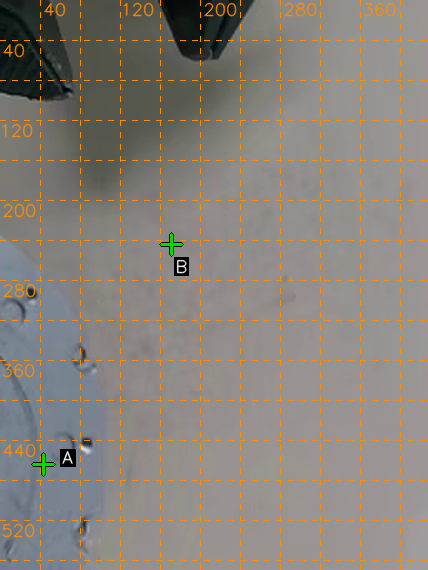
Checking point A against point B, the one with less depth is point A.
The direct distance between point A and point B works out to 11.2 centimetres.
